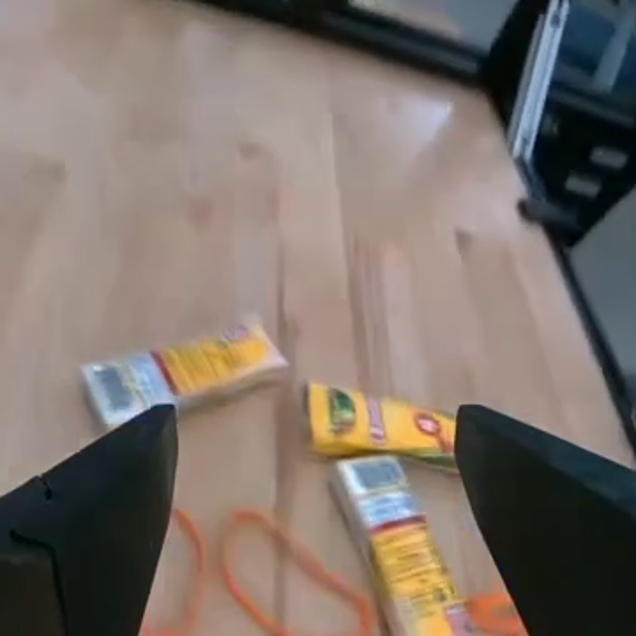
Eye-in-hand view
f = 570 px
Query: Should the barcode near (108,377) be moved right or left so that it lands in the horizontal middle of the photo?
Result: right
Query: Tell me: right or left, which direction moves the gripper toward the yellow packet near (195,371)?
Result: left
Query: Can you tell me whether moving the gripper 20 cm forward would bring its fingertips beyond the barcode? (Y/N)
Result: Y
